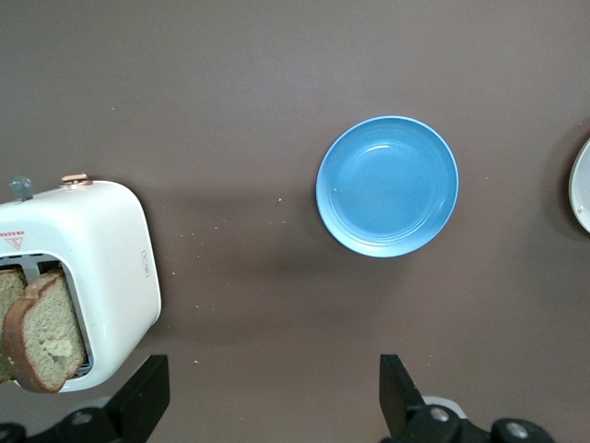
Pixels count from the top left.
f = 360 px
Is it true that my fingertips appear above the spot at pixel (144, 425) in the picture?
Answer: Yes
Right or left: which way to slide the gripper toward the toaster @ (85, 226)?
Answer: Left
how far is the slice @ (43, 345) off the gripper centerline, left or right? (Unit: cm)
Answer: Left by 23.4 cm
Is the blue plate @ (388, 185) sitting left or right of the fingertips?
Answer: Right
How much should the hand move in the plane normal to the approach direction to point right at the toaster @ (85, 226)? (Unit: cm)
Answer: Left by 21.4 cm and up by 4.3 cm
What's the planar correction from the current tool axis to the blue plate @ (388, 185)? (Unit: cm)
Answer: Right by 13.9 cm and up by 8.9 cm
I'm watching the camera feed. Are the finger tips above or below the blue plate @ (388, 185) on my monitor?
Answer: Below
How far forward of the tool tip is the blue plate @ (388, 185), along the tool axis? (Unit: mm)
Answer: 354 mm
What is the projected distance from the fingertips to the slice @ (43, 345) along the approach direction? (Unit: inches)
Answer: 6.7 in
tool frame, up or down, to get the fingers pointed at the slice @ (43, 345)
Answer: Down
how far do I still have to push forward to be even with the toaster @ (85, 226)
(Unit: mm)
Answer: 214 mm
